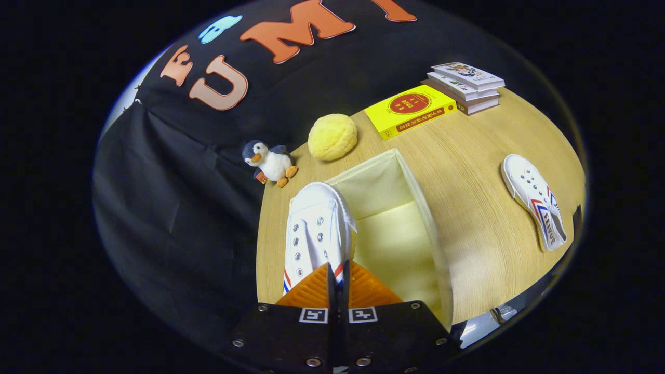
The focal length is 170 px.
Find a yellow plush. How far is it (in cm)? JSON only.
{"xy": [333, 133], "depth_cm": 44.7}
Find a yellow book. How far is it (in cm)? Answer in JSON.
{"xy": [419, 104], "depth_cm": 39.9}
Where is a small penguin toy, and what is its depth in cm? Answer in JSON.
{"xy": [273, 161], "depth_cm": 59.8}
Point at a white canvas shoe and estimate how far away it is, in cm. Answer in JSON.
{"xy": [317, 235], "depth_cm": 15.3}
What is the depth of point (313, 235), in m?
0.157
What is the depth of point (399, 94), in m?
0.476
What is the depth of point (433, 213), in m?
0.290
